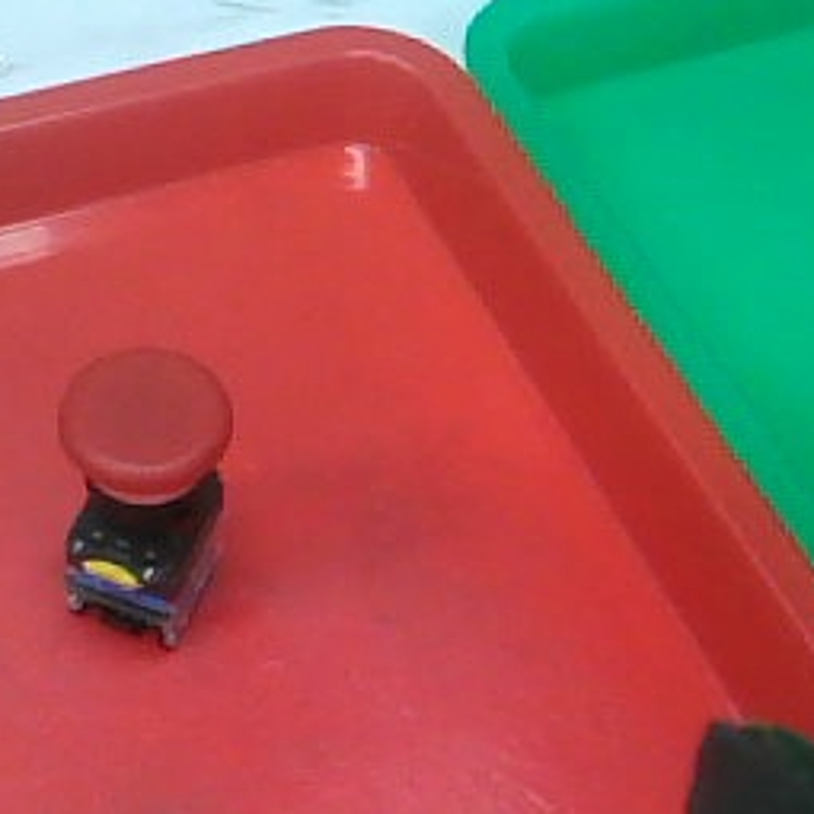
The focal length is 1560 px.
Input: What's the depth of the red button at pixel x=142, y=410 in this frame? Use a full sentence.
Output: Relative to the camera, the red button at pixel x=142, y=410 sits at a depth of 342mm.
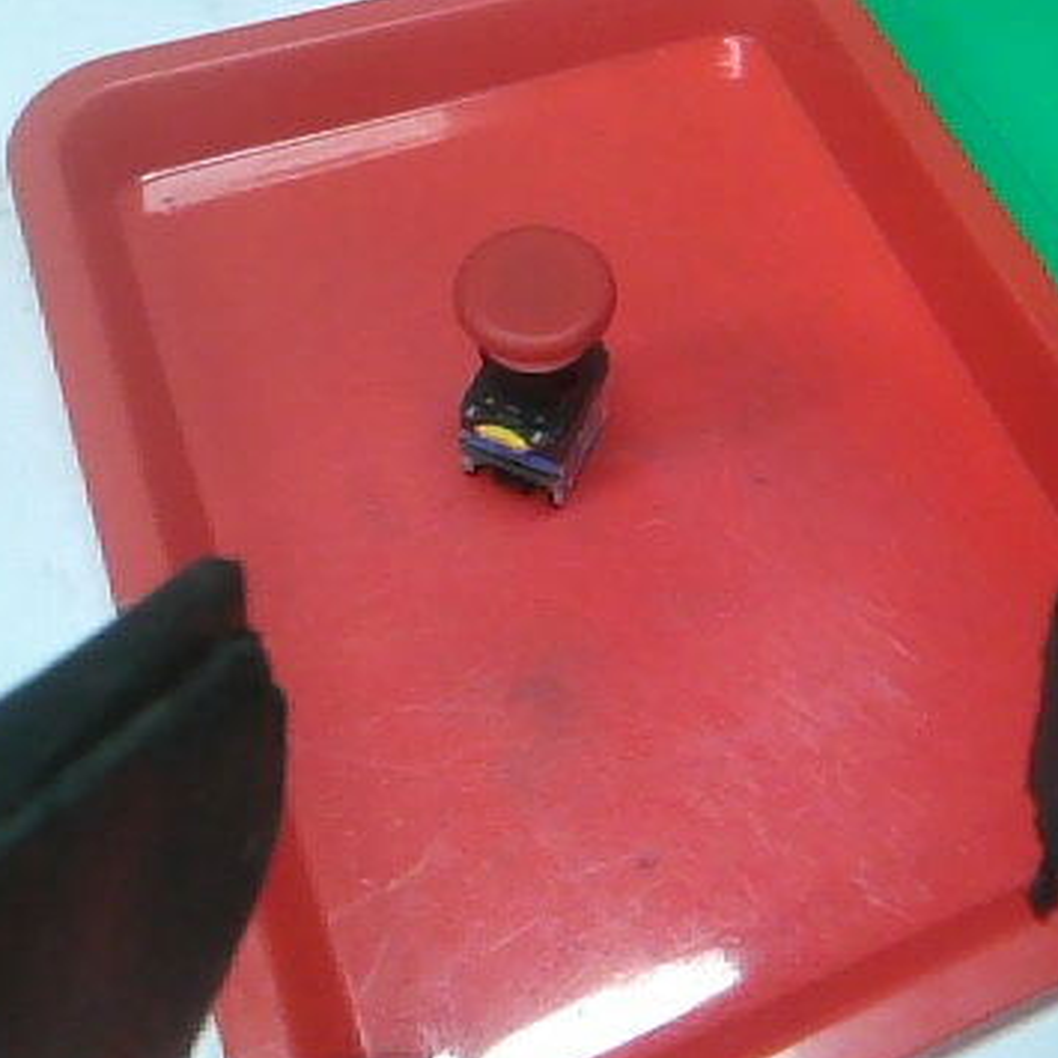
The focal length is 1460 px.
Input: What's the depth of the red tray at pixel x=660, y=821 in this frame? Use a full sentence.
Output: Relative to the camera, the red tray at pixel x=660, y=821 sits at a depth of 345mm.
